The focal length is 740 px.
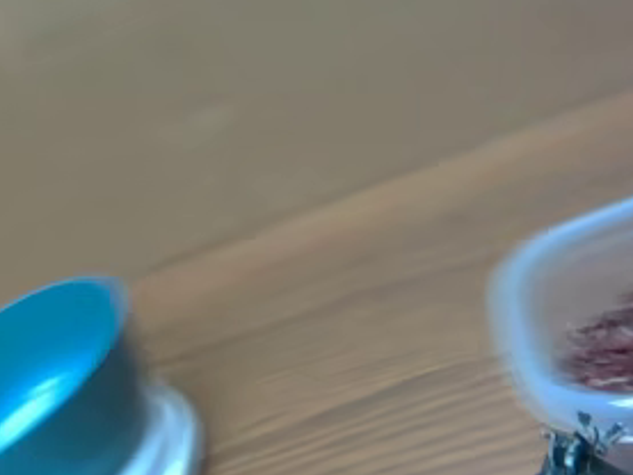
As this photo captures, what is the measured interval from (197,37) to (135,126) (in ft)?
0.318

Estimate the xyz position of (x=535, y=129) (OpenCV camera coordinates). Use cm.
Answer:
(16.2, -8.3, 59.8)

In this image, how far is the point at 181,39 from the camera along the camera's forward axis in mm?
592

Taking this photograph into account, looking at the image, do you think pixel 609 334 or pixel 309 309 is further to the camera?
pixel 309 309

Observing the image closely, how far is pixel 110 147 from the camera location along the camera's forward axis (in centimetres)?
63.8

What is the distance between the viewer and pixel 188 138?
2.070ft

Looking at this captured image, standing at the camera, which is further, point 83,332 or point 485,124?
point 485,124

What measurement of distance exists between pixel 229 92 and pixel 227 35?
4.8 centimetres

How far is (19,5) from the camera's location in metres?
0.583

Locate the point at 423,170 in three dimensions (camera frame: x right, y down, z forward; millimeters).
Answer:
(82, -55, 617)

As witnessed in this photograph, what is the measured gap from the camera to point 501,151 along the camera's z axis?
1.934 feet

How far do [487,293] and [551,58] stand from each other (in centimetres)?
22.7

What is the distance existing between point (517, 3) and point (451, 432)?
33.9 centimetres

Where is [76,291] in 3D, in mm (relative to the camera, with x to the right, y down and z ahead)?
(-148, 33, 442)

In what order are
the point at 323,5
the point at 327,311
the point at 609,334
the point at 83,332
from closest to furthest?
the point at 609,334, the point at 83,332, the point at 327,311, the point at 323,5

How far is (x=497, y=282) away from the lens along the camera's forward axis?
0.456 metres

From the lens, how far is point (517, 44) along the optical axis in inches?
22.95

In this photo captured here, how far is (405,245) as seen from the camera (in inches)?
20.98

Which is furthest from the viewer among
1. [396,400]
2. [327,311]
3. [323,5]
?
[323,5]

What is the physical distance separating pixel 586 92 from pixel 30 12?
0.443 meters

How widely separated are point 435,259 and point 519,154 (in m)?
0.124

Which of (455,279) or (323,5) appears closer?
(455,279)

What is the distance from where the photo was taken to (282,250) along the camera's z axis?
1.988 ft
